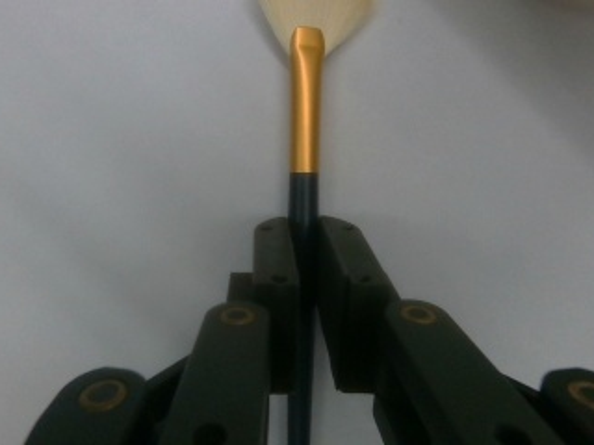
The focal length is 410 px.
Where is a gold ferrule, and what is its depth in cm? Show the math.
Pixel: (307, 45)
Opposite edges: (307, 28), (307, 171)
Apparent size = 171 − 28 = 143 px
True size ≈ 3.3 cm
Distance from the camera = focal length × true size ÷ apparent size = 410 × 3.3 ÷ 143 = 9.5 cm
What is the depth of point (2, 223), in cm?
11.8
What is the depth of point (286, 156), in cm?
11.3
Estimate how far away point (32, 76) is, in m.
0.11
